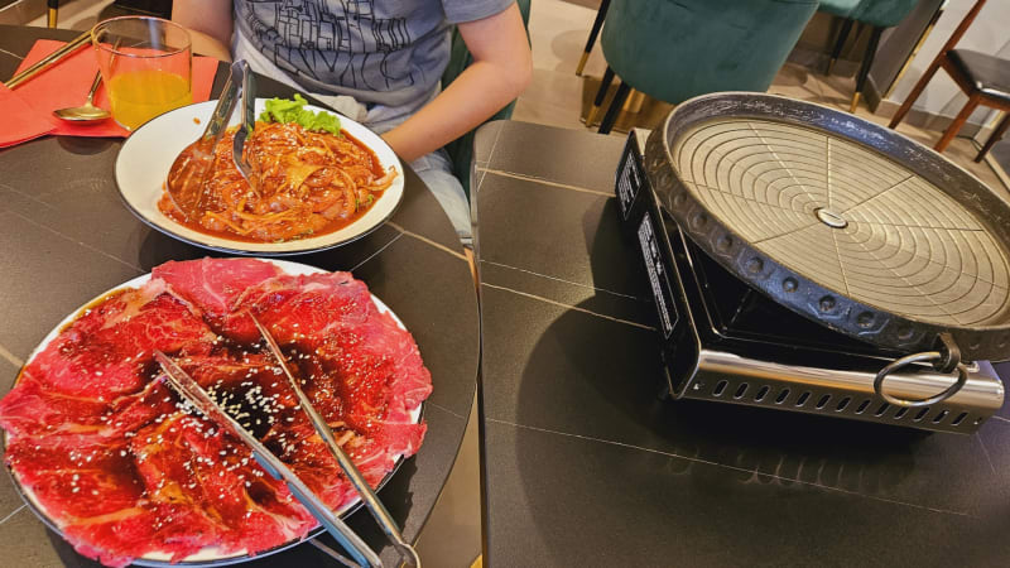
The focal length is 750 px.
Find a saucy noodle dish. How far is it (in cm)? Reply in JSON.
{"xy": [277, 187], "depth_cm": 70.5}
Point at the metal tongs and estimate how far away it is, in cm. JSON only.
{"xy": [211, 139], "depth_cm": 70.0}
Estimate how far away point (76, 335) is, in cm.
52.7
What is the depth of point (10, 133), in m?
0.70
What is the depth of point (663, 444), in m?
0.60
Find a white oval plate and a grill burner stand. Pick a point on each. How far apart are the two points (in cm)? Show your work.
White oval plate: at (182, 131), depth ≈ 71.8 cm
Grill burner stand: at (775, 337), depth ≈ 57.0 cm
Gap across the image ≈ 54.8 cm
Depth gap = 71.8 - 57.0 = 14.8 cm
Straight-line distance = sqrt(gap across the image^2 + depth gap^2) = sqrt(54.8^2 + 14.8^2) = 56.8 cm
